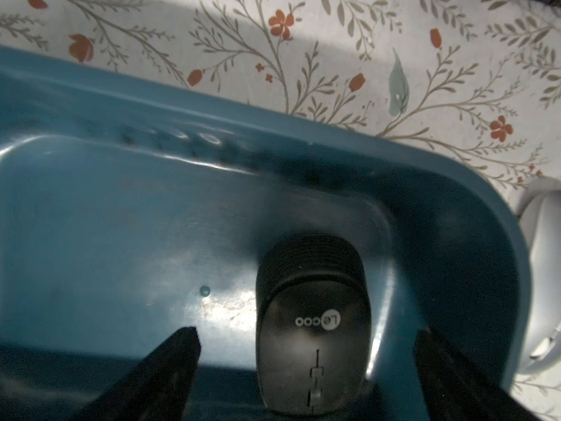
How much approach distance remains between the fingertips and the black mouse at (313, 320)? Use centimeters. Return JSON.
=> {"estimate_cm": 1}
